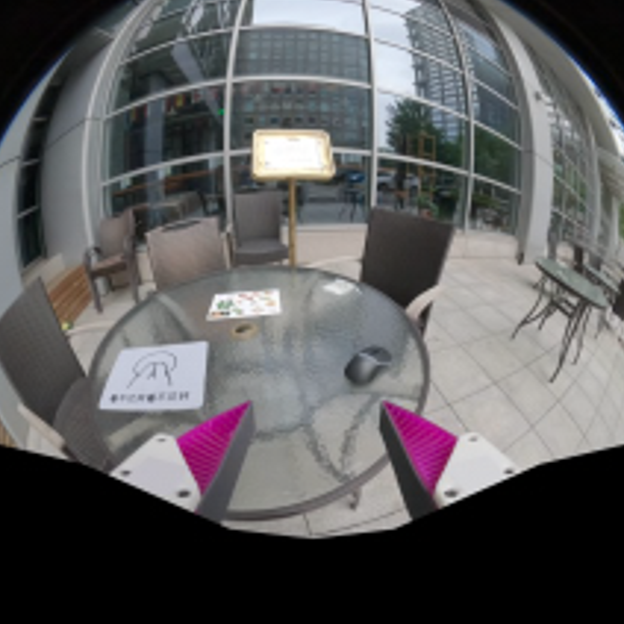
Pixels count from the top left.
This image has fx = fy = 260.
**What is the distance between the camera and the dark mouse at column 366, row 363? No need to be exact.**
Somewhere near 20 in.

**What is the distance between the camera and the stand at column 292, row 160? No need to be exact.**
Somewhere near 46 in.

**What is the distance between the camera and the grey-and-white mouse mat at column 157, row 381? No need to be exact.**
Somewhere near 19 in.

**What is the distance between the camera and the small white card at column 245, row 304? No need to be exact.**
Somewhere near 30 in.

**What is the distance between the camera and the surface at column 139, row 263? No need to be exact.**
Somewhere near 108 in.

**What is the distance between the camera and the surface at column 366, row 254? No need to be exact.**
Somewhere near 59 in.

